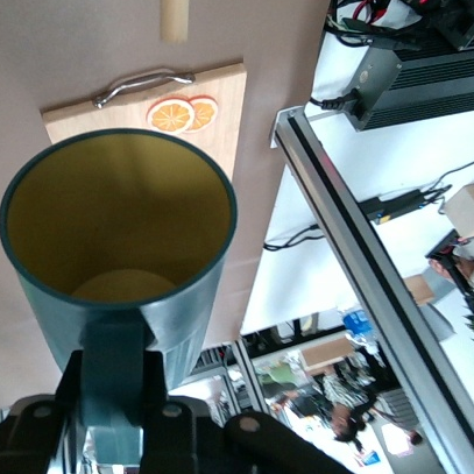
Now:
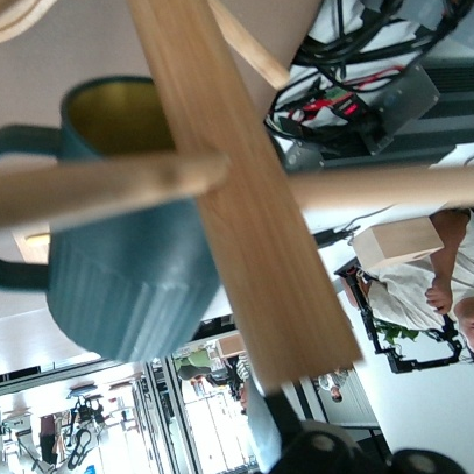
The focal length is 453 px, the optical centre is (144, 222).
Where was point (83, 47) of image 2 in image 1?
out of view
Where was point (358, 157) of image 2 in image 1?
[443, 56]
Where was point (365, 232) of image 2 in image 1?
[458, 193]
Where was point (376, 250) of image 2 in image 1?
out of view
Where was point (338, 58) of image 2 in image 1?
out of view
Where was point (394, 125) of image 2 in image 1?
out of view
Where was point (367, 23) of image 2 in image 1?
out of view
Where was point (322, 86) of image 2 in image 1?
out of view
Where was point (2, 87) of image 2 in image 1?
out of view
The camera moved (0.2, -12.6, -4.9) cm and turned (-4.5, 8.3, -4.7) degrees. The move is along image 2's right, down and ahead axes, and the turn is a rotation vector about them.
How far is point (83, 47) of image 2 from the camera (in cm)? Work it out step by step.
In image 1: out of view, so can't triangulate
Depth by eye: about 37.6 cm
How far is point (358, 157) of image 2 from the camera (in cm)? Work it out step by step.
In image 1: (443, 56)
Lens distortion: small
With the camera's turn undone = (443, 56) rotated by (4.5, -8.3, 4.7) degrees = (376, 51)
Shift in y = 51 - 157 = -106 px
Pixels from centre = 51 - 222 = -171 px
Depth = (focal length * move down - pixels from centre * move ahead) / shift = (453 * (-12.6) - (-171) * (-4.9)) / (-106) = (-5707.8 - 837.9) / (-106) = -6545.7 / (-106) = 61.8 cm
